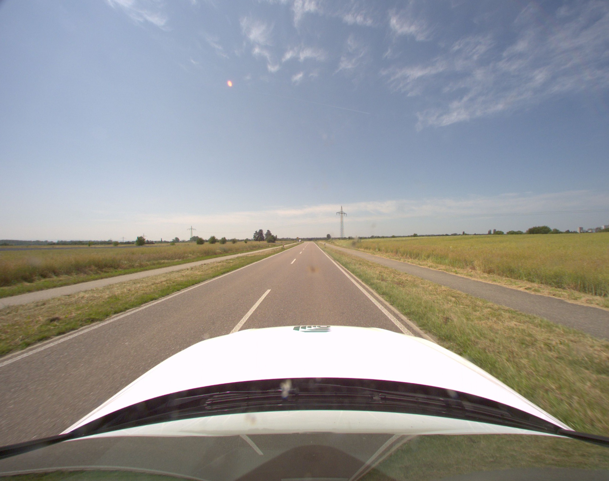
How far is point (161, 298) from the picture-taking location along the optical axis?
6390 millimetres

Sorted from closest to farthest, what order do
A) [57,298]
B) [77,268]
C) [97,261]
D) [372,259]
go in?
[57,298] → [77,268] → [97,261] → [372,259]

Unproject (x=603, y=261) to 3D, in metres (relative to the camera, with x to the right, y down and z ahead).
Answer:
(10.29, 0.78, 7.95)

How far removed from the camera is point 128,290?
315 inches

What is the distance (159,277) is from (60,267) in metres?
6.35

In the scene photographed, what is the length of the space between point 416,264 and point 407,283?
9301mm

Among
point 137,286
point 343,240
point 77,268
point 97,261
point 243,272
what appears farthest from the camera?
point 343,240

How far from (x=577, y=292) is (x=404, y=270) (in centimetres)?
648

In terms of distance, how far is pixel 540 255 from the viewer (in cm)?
1032

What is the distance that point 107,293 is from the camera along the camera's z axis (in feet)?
24.9

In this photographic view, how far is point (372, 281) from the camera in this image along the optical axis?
26.0 ft

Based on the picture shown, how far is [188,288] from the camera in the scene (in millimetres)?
7615

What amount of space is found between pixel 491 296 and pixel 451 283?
81.8 inches

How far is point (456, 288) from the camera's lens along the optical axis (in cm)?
760

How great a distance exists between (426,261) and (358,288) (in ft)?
41.1

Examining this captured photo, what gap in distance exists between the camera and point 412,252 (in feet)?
69.5

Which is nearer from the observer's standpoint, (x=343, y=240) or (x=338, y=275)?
(x=338, y=275)

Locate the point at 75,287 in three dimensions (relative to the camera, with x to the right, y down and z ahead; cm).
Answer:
(-998, 204, 974)

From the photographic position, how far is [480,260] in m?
12.2

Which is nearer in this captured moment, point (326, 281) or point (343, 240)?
point (326, 281)

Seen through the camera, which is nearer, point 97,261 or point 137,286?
point 137,286

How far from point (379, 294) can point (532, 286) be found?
19.4 ft

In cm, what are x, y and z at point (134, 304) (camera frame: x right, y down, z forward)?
(-437, 160, 570)
